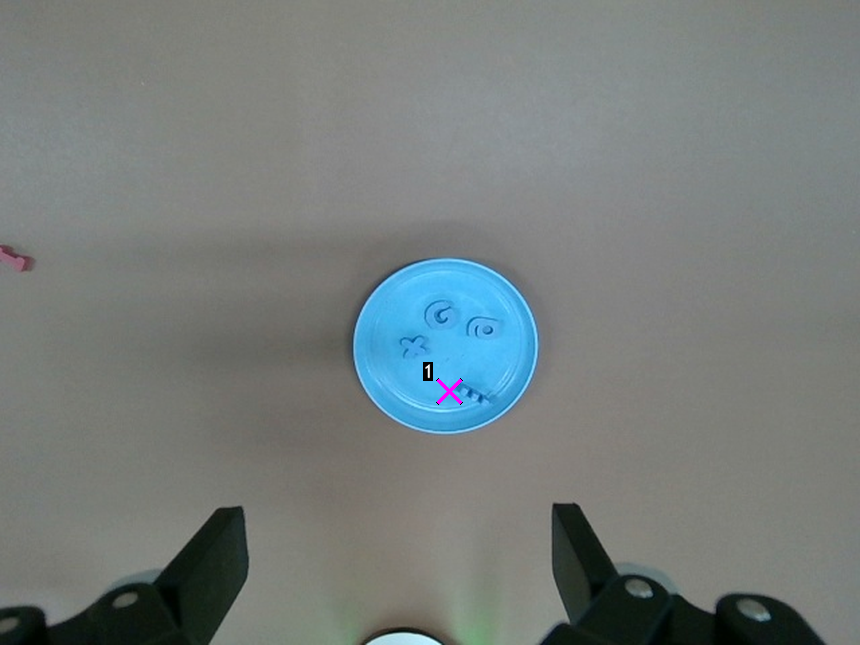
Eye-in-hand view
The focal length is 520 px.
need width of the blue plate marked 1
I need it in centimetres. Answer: 20 cm
